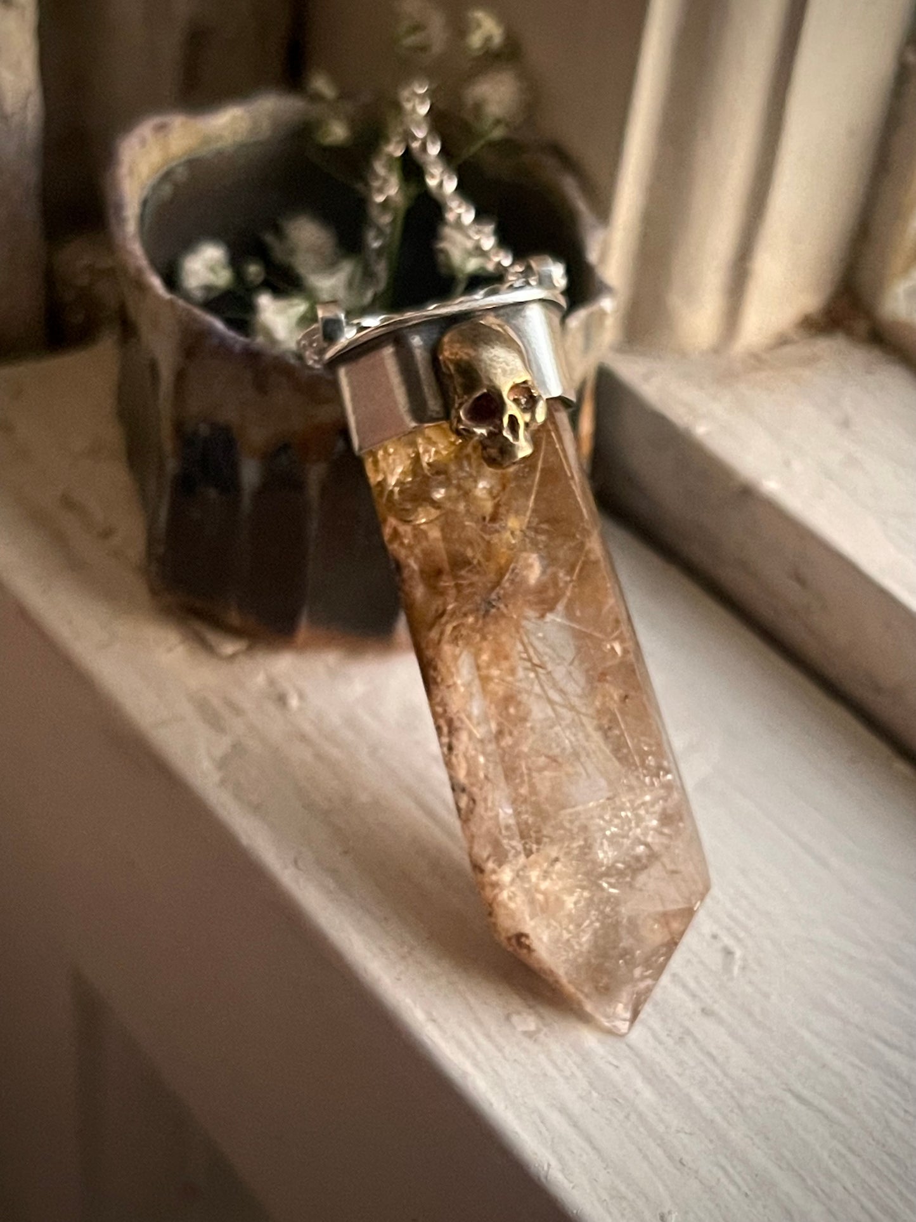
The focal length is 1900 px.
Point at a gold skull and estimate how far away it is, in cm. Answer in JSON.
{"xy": [491, 389], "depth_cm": 15.5}
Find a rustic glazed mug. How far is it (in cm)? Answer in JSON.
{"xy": [263, 403], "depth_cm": 17.1}
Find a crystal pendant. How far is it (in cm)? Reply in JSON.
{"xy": [525, 644], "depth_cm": 16.4}
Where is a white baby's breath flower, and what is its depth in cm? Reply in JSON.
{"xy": [303, 245], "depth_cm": 20.1}
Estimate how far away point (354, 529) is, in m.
0.178
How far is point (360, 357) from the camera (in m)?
0.159
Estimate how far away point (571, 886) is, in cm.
16.4
